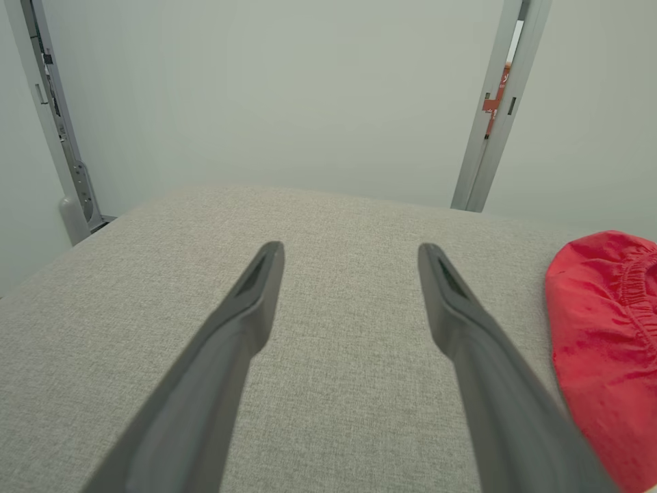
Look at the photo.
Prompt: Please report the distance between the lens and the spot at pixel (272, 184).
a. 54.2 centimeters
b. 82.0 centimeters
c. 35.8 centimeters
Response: b. 82.0 centimeters

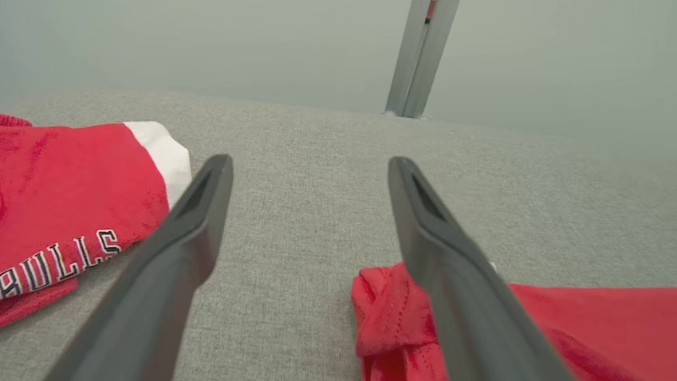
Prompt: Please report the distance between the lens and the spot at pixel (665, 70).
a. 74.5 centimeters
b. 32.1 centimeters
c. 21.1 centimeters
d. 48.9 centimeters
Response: a. 74.5 centimeters

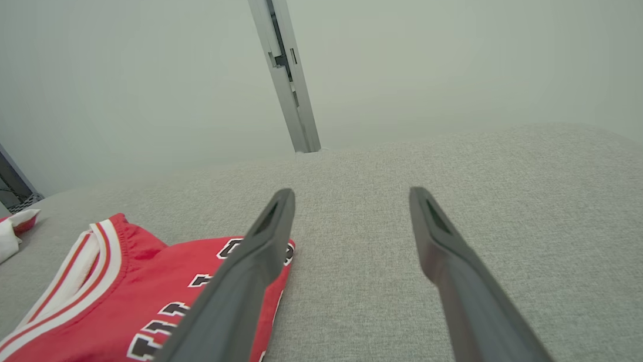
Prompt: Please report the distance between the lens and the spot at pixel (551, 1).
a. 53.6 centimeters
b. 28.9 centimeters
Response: a. 53.6 centimeters

